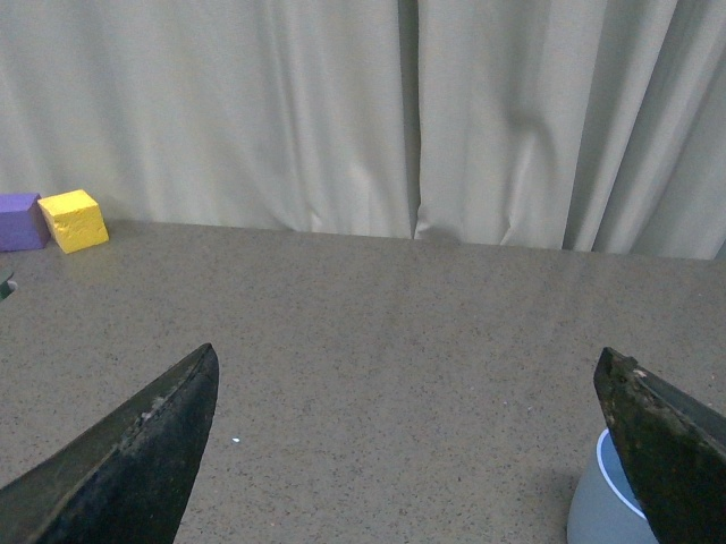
Tell me the distance from the camera to the yellow block at <74, 219>. A rough figure will do. 61 centimeters.
How far do you reckon the grey curtain at <397, 113> is from the purple block at <20, 221>? A rough figure will do. 52 centimeters.
Let me know the depth of the point at <289, 251>. A rough figure will do. 67 centimeters.
